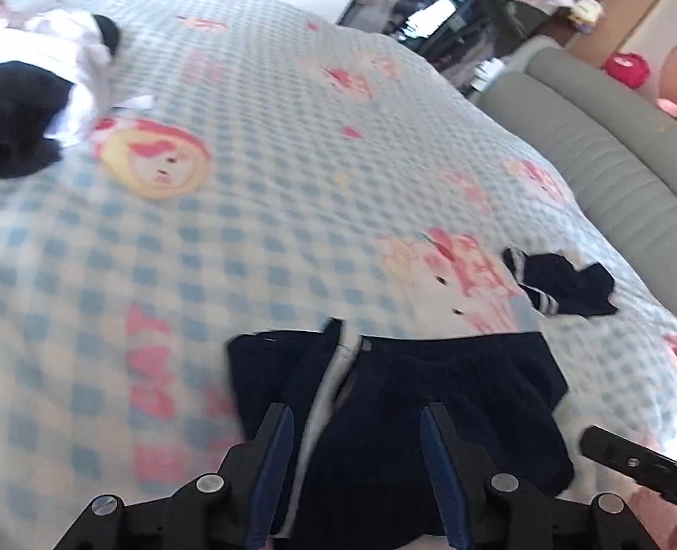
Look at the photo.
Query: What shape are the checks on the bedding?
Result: The checks on the bedding are square.
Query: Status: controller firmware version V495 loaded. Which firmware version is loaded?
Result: The loaded firmware version is V495.
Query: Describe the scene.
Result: A bed is covered with a light blue and white checked cover printed with pink cartoon characters. Dark navy clothing lies near the gripper, with a smaller navy piece to the right and black and white fabric at the upper left. A grey padded surface runs along the right side.
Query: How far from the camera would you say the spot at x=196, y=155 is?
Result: 0.309 m
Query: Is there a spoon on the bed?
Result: No, there is no spoon on the bed.
